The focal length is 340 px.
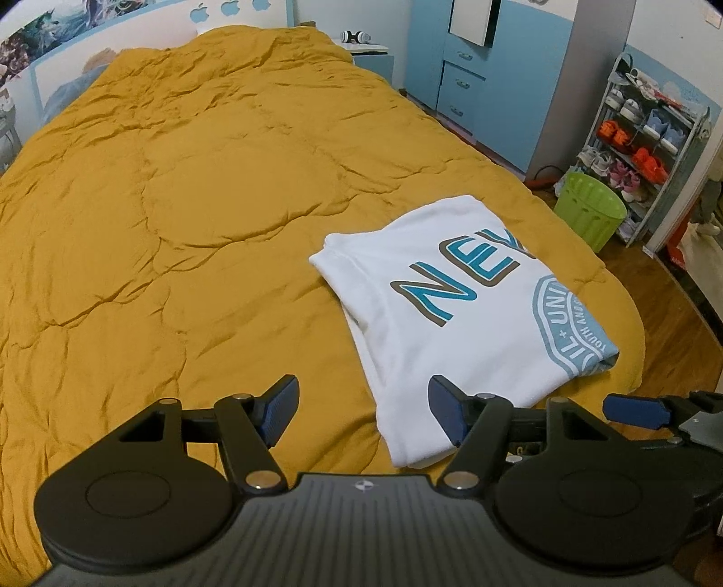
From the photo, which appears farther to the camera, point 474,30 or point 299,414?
point 474,30

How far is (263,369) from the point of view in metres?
0.327

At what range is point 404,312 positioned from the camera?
12.87 inches

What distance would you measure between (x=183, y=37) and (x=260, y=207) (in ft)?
5.473

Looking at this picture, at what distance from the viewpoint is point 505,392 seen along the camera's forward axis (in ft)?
0.870

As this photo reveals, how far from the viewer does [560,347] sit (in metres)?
0.281

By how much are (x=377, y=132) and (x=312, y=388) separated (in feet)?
1.918

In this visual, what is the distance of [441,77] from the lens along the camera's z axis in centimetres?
173.0

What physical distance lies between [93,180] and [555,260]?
976 millimetres

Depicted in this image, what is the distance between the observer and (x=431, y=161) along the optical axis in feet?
1.967

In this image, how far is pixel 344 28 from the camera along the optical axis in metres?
1.575

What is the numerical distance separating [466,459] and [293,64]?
139.9 cm

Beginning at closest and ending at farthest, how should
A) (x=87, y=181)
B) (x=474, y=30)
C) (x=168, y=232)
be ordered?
1. (x=168, y=232)
2. (x=87, y=181)
3. (x=474, y=30)

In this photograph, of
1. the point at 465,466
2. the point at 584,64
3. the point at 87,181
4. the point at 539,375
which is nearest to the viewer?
the point at 465,466

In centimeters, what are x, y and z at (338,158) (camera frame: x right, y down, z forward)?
(-4.5, -26.7, 59.5)

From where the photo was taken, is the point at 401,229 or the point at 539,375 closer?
the point at 539,375

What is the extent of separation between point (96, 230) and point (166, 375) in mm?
389

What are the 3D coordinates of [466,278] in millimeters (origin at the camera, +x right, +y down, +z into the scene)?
(117, -26, 372)

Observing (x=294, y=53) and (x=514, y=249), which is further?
(x=294, y=53)

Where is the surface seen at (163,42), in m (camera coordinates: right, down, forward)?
(-1.079, -1.402, 1.178)

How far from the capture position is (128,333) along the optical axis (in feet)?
1.170

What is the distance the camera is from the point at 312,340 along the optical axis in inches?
13.83

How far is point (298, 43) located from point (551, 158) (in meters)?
1.372
